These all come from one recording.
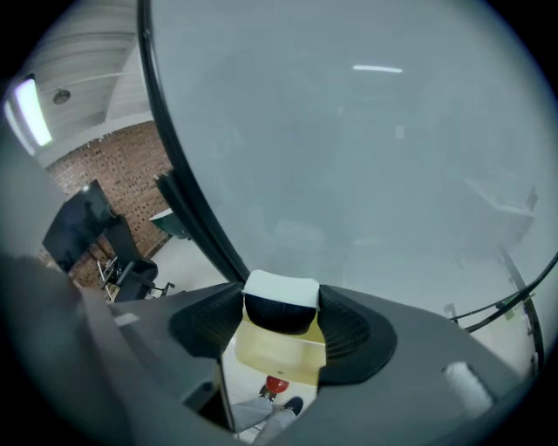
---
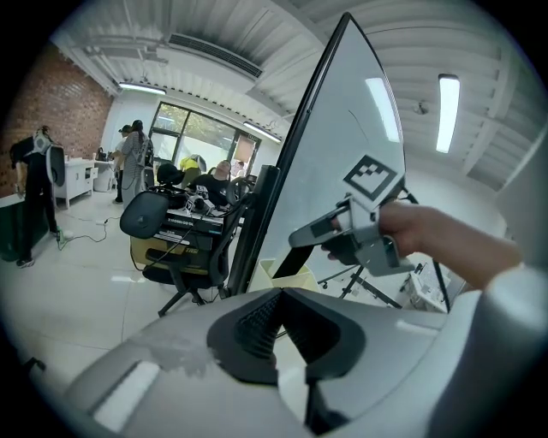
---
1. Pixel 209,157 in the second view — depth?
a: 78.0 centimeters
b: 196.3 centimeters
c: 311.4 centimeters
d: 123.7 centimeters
c: 311.4 centimeters
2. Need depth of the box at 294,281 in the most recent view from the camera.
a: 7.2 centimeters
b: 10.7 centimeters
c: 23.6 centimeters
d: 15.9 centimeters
c: 23.6 centimeters
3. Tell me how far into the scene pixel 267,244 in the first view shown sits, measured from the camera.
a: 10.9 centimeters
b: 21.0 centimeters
a: 10.9 centimeters
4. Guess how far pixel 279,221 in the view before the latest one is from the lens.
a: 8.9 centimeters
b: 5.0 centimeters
a: 8.9 centimeters
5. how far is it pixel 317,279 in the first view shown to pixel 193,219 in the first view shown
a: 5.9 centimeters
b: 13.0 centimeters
b: 13.0 centimeters
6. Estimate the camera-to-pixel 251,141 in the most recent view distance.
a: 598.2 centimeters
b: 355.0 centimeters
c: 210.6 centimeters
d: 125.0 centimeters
b: 355.0 centimeters
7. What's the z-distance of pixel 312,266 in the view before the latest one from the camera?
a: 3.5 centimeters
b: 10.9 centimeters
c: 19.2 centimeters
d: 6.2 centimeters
b: 10.9 centimeters
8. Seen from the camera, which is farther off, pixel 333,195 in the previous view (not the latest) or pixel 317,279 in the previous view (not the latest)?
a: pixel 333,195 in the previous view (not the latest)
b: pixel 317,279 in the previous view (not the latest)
b: pixel 317,279 in the previous view (not the latest)
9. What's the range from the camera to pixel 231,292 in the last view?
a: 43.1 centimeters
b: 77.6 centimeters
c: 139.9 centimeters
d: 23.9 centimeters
d: 23.9 centimeters
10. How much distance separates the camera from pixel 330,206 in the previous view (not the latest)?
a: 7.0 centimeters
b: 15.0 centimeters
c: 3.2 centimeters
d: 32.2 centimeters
a: 7.0 centimeters
